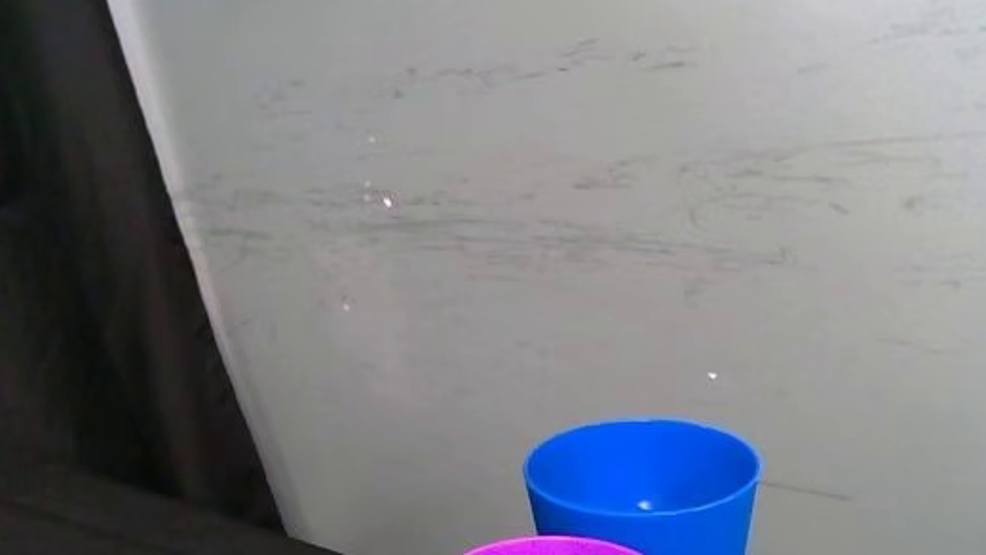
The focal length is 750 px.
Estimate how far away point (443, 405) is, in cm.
78.9
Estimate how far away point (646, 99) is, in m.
0.55
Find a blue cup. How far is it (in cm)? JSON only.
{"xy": [665, 487], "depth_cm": 23.1}
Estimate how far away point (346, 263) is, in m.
0.79
